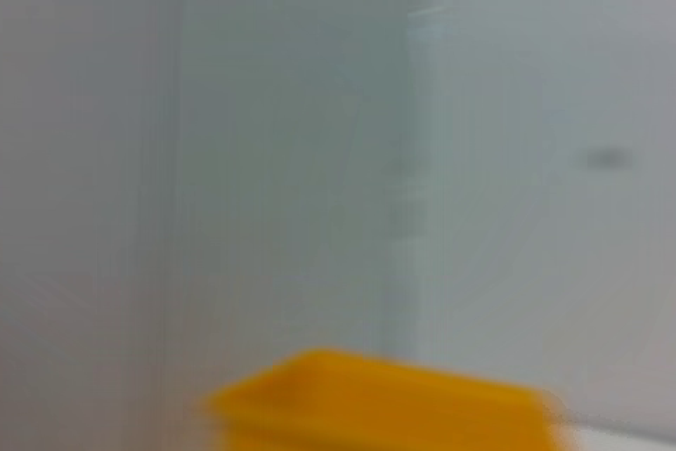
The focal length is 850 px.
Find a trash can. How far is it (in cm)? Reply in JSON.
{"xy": [385, 423], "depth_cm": 62.6}
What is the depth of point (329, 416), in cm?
64.9
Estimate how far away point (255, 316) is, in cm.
70.9
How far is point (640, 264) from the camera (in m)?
0.813
